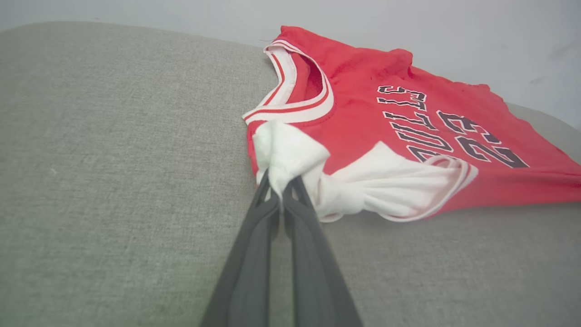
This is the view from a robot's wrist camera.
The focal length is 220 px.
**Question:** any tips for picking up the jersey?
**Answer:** pinch a fold and lift gently

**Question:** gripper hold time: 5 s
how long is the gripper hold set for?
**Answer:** The gripper hold time is 5 s.

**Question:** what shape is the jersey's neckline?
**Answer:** curved, roughly a U

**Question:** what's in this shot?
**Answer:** Dark gripper jaws are holding a bunched piece of white fabric next to a red jersey with white trim, on a grey surface.

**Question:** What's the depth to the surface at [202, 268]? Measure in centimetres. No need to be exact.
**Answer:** About 11 centimetres.

